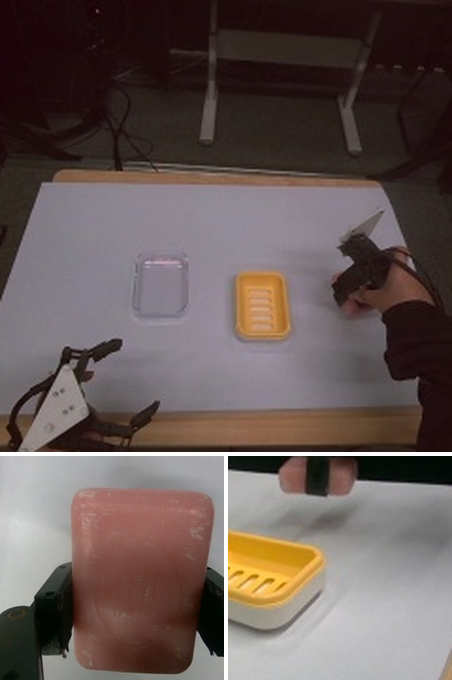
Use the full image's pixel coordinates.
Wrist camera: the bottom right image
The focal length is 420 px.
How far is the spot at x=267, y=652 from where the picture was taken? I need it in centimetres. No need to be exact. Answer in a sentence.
The camera is separated from the spot at x=267, y=652 by 30 centimetres.
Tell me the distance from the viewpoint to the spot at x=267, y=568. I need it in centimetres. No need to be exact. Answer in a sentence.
In camera coordinates, the spot at x=267, y=568 has a depth of 39 centimetres.
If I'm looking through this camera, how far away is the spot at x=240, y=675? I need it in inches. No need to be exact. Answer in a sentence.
The spot at x=240, y=675 has a depth from the camera of 11 inches.
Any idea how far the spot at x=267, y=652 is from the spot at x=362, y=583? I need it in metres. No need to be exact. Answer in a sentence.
The direct distance between the spot at x=267, y=652 and the spot at x=362, y=583 works out to 0.12 metres.
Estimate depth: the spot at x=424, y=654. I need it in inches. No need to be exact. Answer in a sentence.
The depth of the spot at x=424, y=654 is 12 inches.
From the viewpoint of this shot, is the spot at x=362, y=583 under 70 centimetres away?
yes
